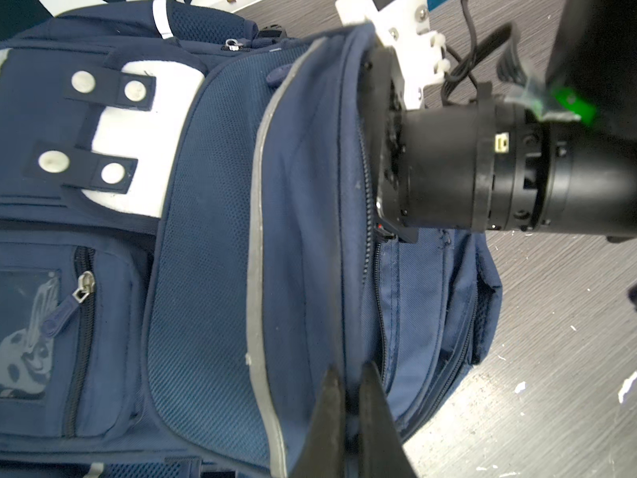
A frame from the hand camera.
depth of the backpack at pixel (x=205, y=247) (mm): 153
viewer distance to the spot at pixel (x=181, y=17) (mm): 234
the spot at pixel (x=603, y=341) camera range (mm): 250
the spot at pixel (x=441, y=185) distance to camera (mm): 108
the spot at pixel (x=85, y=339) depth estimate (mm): 185
